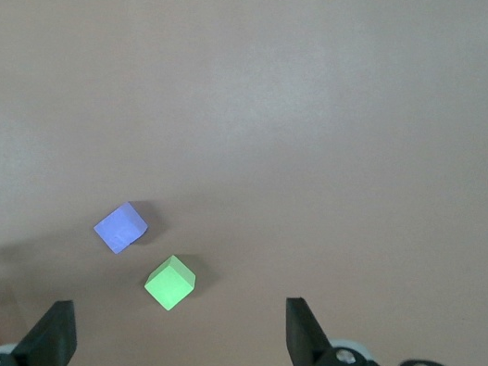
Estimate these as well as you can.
width across the green cube:
75 mm
required jaw opening for the purple-blue block:
70 mm
camera range to the green cube:
601 mm
